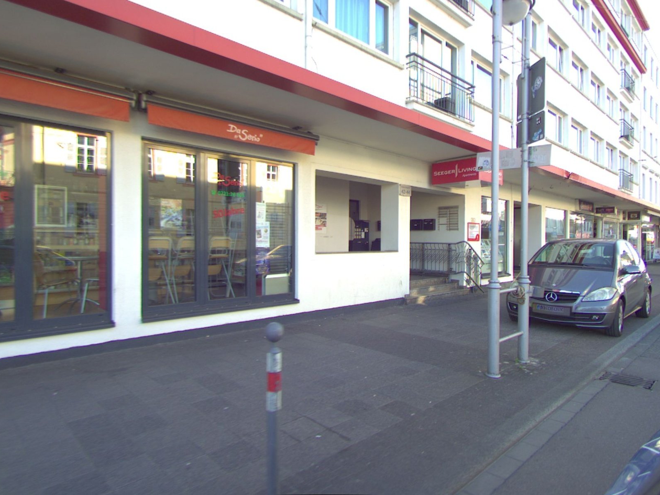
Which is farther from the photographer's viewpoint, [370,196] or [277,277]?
[370,196]

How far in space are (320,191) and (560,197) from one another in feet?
37.8

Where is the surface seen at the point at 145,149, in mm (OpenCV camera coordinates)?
(-2474, -1265, 5453)

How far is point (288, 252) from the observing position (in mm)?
7308

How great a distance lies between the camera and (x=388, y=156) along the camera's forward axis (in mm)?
8915

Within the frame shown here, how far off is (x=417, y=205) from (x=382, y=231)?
132 inches

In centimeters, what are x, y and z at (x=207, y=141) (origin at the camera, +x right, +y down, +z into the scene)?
(-181, -151, 601)

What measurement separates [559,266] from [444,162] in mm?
3533

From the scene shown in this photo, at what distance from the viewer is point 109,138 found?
5.18 meters

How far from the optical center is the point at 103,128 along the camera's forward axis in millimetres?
5094

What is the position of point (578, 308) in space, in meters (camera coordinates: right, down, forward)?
(4.02, 0.95, 6.67)

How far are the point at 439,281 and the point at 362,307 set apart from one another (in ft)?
11.6

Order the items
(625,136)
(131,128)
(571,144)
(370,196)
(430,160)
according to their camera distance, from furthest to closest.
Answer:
(625,136) > (571,144) > (370,196) > (430,160) > (131,128)

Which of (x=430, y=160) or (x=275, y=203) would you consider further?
(x=430, y=160)

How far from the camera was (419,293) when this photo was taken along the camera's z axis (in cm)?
998

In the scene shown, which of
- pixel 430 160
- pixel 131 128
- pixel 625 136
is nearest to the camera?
pixel 131 128

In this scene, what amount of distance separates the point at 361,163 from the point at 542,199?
33.0 ft

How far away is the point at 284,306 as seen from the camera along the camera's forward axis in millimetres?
7062

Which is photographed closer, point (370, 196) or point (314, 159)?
point (314, 159)

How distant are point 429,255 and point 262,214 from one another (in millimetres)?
6756

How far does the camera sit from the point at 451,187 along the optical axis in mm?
10749

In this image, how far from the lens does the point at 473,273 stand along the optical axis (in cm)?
1170

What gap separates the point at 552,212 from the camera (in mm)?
18149
